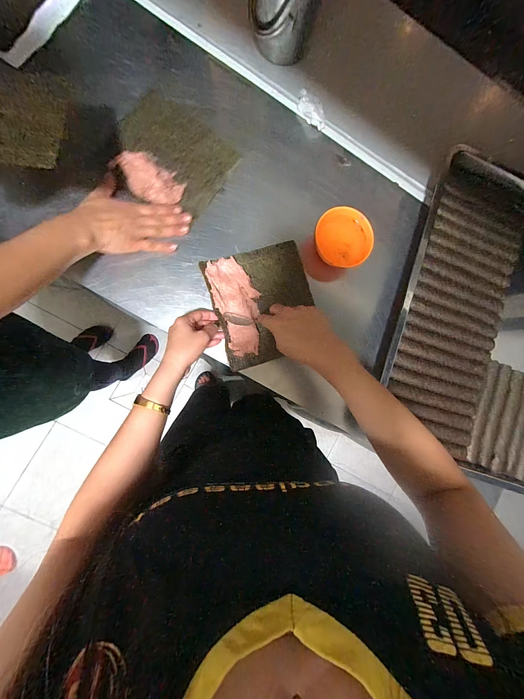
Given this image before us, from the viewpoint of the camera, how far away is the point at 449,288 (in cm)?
51.9

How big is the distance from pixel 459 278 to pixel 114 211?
0.62 metres

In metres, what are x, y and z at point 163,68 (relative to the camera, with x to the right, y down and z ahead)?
(-0.182, -0.518, 0.494)

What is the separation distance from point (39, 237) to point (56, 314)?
3.361 feet

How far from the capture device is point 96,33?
46.8 cm

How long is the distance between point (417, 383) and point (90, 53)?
82.5cm

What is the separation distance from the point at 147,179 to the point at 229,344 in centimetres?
30.3

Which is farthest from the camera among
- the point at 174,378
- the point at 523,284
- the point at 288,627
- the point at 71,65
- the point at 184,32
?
the point at 523,284

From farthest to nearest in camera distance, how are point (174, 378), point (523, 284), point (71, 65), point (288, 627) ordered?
1. point (523, 284)
2. point (71, 65)
3. point (174, 378)
4. point (288, 627)

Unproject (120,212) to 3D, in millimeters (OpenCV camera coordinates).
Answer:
(-223, -217, 423)

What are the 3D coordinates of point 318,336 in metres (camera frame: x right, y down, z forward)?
(0.076, -0.017, 0.359)

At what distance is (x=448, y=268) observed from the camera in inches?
20.24

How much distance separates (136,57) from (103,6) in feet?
0.30

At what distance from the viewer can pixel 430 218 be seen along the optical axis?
1.617ft

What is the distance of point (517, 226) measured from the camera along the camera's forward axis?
52.8 cm

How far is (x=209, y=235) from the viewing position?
0.48 metres

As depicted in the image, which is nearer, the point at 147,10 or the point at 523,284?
the point at 147,10

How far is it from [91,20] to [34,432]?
1.30m

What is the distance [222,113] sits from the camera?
503 mm

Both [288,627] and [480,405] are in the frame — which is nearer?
[288,627]

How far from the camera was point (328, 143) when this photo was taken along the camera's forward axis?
1.720 feet

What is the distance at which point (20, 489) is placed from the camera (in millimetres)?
1147
